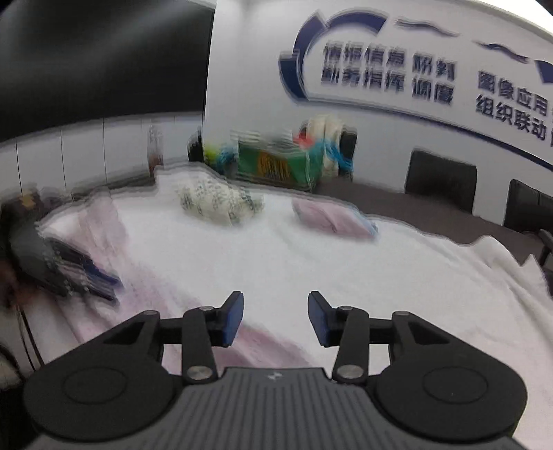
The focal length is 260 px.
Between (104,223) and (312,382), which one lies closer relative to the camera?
(312,382)

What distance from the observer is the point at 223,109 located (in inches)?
107.10

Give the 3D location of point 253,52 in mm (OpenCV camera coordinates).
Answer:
(-275, -2201, 2541)

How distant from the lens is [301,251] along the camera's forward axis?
0.452 meters

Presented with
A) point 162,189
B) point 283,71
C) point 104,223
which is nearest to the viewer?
point 104,223

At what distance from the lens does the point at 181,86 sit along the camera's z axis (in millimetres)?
2130

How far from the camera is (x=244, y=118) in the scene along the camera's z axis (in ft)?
9.572

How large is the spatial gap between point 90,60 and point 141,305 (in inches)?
84.22

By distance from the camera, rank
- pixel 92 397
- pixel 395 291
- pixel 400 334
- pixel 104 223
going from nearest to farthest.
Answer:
pixel 92 397 < pixel 400 334 < pixel 395 291 < pixel 104 223

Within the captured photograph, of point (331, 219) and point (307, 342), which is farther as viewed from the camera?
point (331, 219)

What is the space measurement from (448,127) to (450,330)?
2.419 meters

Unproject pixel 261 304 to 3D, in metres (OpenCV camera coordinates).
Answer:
(-0.018, 0.089, 0.319)

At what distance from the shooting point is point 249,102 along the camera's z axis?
9.240 feet

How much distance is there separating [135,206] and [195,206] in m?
0.169

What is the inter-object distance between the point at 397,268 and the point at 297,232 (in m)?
0.212

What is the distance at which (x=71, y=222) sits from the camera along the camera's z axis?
47.3cm

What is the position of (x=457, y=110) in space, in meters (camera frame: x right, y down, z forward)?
(1.710, -1.168, 1.761)

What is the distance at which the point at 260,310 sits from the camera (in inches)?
12.15

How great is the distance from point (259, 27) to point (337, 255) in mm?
3192

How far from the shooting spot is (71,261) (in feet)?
0.851

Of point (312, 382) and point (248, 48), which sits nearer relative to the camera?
point (312, 382)

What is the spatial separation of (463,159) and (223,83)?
2.697 metres

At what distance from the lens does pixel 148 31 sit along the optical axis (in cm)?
153.9
